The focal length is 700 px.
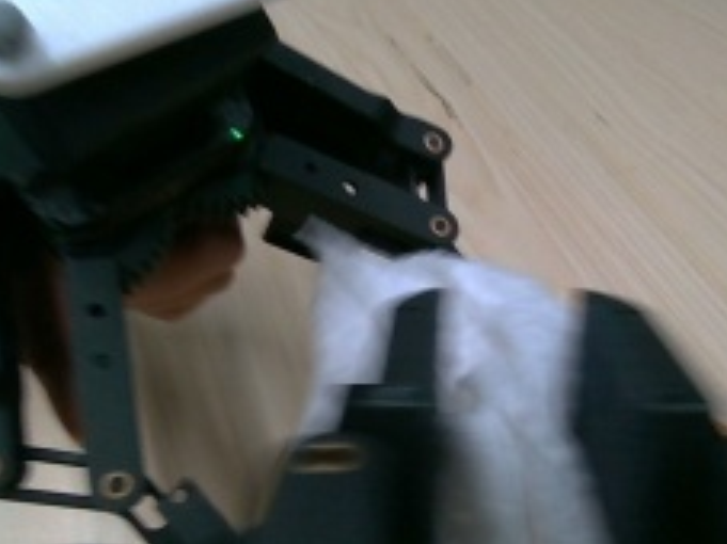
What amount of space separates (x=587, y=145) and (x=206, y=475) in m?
0.254

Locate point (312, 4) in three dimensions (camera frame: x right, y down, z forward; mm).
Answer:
(-31, -171, 458)

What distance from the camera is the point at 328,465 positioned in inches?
2.39

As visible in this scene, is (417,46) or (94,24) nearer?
(94,24)

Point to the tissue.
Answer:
(488,321)

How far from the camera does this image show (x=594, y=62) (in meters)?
0.425

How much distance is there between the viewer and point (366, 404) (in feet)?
0.221

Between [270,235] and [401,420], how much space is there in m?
0.115

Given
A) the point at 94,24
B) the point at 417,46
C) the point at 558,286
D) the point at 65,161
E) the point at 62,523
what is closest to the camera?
the point at 94,24

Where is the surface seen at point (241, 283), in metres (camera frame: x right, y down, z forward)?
(-0.048, 0.005, 0.291)

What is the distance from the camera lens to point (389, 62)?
1.356ft

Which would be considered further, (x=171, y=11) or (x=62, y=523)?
(x=62, y=523)

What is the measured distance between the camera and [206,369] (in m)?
0.260

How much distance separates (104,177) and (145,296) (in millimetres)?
42

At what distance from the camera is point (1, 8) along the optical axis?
10.8cm

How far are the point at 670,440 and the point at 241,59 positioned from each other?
11.6 centimetres

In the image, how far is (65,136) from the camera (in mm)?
134

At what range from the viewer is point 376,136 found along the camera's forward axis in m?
0.184
